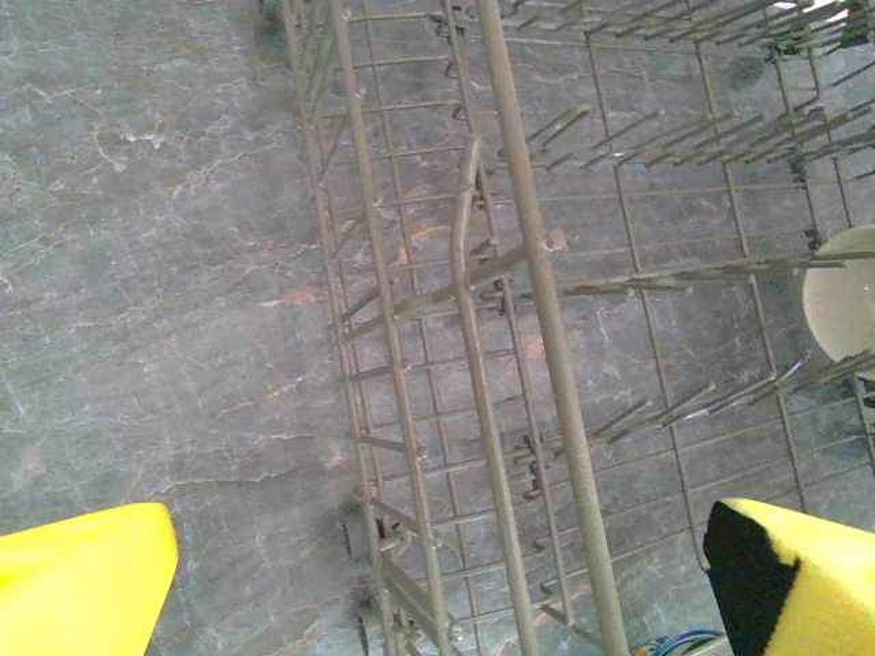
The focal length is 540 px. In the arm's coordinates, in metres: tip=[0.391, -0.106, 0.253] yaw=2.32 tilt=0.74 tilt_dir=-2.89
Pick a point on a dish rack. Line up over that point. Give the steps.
Dish rack: at (572, 204)
Going straight down, the gripper lands at: (280, 462)
Gap right in the image: about 0.210 m
Gap up in the image: about 0.186 m
Image right, in the arm's axes = (cos(yaw), sin(yaw)) = (cos(2.32), sin(2.32)) = (-0.681, 0.732)
Image up, in the arm's axes = (-sin(yaw), cos(yaw)) = (-0.732, -0.681)
Move = gap right * image right + gap up * image up = 0.210 * (-0.681, 0.732) + 0.186 * (-0.732, -0.681) = (-0.279, 0.027) m
Target = tip + move = (0.391, -0.106) + (-0.279, 0.027) = (0.112, -0.079) m
Distance to move = sqrt((-0.279)^2 + 0.027^2) = 0.280 m
Lined up before moving (within 0.02 m)? 0.280 >= 0.02, so no
